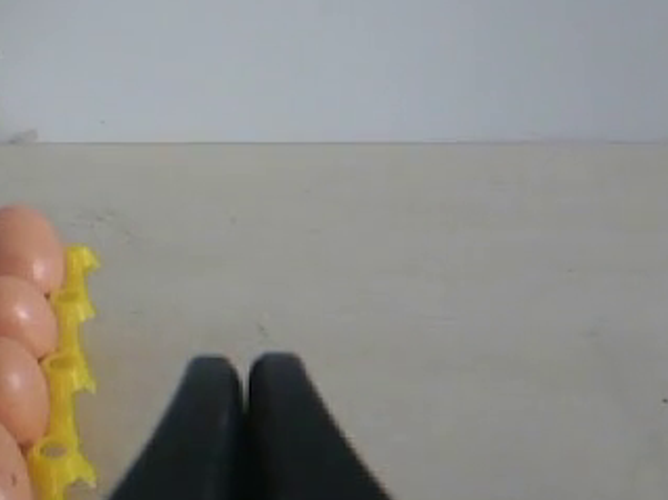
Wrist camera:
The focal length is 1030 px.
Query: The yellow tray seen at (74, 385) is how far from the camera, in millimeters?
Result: About 401 mm.
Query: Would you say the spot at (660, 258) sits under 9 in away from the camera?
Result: No.
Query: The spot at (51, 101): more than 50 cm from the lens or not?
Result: Yes.
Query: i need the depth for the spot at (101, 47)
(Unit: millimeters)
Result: About 654 mm.
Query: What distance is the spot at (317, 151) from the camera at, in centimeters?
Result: About 67.7 cm.
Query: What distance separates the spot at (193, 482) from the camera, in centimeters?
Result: About 9.0 cm.
